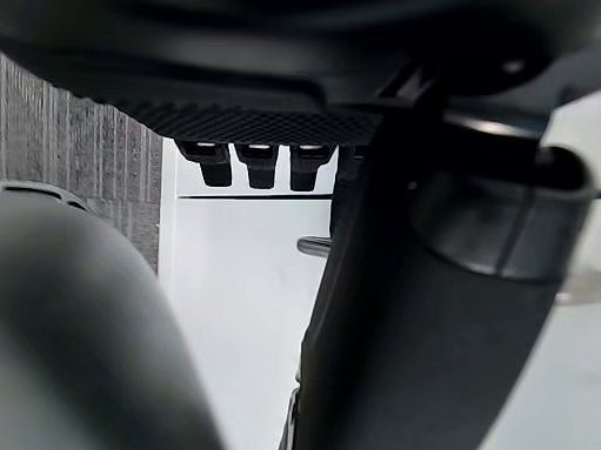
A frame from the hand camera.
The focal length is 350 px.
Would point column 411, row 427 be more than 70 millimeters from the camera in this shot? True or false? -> False.
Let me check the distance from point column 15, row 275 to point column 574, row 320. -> About 185 millimeters.
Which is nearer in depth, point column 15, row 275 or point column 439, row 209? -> Point column 439, row 209.
